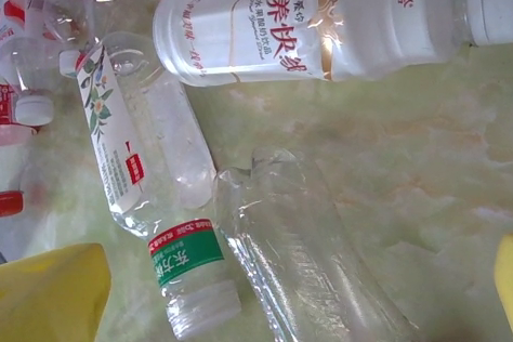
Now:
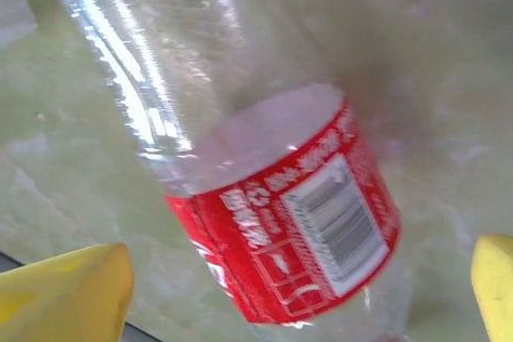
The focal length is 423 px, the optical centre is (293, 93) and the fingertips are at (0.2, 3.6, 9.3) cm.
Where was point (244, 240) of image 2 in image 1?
out of view
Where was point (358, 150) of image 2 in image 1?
out of view
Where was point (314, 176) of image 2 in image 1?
out of view
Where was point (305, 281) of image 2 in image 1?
out of view
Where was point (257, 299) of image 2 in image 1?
out of view
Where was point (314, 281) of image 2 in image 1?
out of view
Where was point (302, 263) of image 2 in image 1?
out of view
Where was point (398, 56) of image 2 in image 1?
[469, 326]
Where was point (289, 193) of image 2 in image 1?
out of view
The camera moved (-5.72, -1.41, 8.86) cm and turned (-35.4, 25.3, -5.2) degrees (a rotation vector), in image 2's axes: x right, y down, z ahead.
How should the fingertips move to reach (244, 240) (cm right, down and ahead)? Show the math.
Match in image 1: out of view, so can't triangulate
Depth ≈ 10.6 cm
Right of the camera = (x - centre x) × depth / focal length = (244 - 293) × 10.6 / 423 = -1.2 cm
Down from the camera = (y - centre y) × depth / focal length = (240 - 93) × 10.6 / 423 = 3.7 cm
From the fingertips = (right, down, depth) - fingertips = (-1.2, 3.7, 10.6) - (0.2, 3.6, 9.3) = (-1.4, 0.1, 1.3) cm
Is that point where the fingertips would close? maybe
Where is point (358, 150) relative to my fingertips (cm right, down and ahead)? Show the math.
Match in image 1: out of view, so can't triangulate
Depth ≈ 11.2 cm
Right of the camera = (x - centre x) × depth / focal length = (358 - 293) × 11.2 / 423 = 1.7 cm
Down from the camera = (y - centre y) × depth / focal length = (150 - 93) × 11.2 / 423 = 1.5 cm
From the fingertips = (right, down, depth) - fingertips = (1.7, 1.5, 11.2) - (0.2, 3.6, 9.3) = (1.5, -2.1, 1.9) cm
Is that point where the fingertips would close? no
